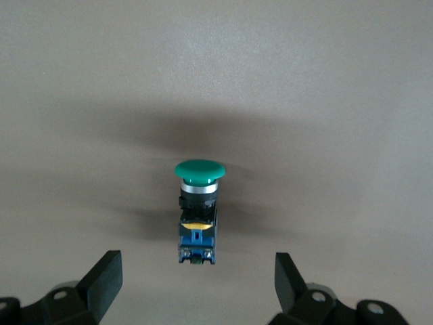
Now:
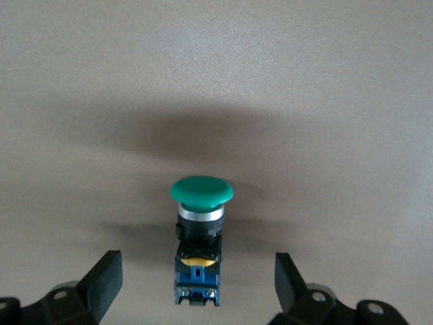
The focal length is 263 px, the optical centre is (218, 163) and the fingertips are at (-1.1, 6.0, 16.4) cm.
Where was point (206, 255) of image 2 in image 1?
[203, 221]
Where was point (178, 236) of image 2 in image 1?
[181, 207]
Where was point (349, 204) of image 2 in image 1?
[332, 195]
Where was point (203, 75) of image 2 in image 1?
[200, 77]
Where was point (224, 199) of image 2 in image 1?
[218, 175]
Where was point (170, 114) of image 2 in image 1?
[173, 109]
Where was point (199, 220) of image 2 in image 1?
[198, 192]
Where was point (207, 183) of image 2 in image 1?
[204, 164]
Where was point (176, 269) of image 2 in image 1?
[180, 233]
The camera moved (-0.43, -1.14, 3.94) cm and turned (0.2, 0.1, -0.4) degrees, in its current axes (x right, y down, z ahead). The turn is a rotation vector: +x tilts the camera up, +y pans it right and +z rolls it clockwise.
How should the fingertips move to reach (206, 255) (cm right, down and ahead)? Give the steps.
Match in image 1: (203, 221)
Lens distortion: small
With the camera's turn undone = (203, 221) rotated by (-0.2, -0.1, 0.4) degrees = (202, 222)
Shift in y = 222 - 255 = -33 px
Pixels from centre = 222 - 163 = 59 px
Depth = (focal length * move down - pixels from centre * move ahead) / shift = (263 * (-1.14) - 59 * 3.94) / (-33) = (-299.82 - 232.46) / (-33) = -532.28 / (-33) = 16.1 cm
Right of the camera = (x - centre x) * depth / focal length = (206 - 218) * 16.1 / 263 = -0.7 cm
Down from the camera = (y - centre y) * depth / focal length = (255 - 163) * 16.1 / 263 = 5.6 cm
Offset = (right, down, depth) - fingertips = (-0.7, 5.6, 16.1) - (-1.1, 6.0, 16.4) = (0.4, -0.4, -0.3) cm
Would closing now pinch that exact spot? yes
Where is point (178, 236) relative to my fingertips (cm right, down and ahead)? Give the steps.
Match in image 1: (181, 207)
Lens distortion: small
With the camera's turn undone = (181, 207) rotated by (-0.2, -0.1, 0.4) degrees = (180, 208)
Shift in y = 208 - 236 = -28 px
Pixels from centre = 208 - 163 = 45 px
Depth = (focal length * move down - pixels from centre * move ahead) / shift = (263 * (-1.14) - 45 * 3.94) / (-28) = (-299.82 - 177.3) / (-28) = -477.12 / (-28) = 17.0 cm
Right of the camera = (x - centre x) * depth / focal length = (178 - 218) * 17.0 / 263 = -2.6 cm
Down from the camera = (y - centre y) * depth / focal length = (236 - 163) * 17.0 / 263 = 4.7 cm
Offset = (right, down, depth) - fingertips = (-2.6, 4.7, 17.0) - (-1.1, 6.0, 16.4) = (-1.5, -1.3, 0.6) cm
Would closing now pinch that exact spot? maybe
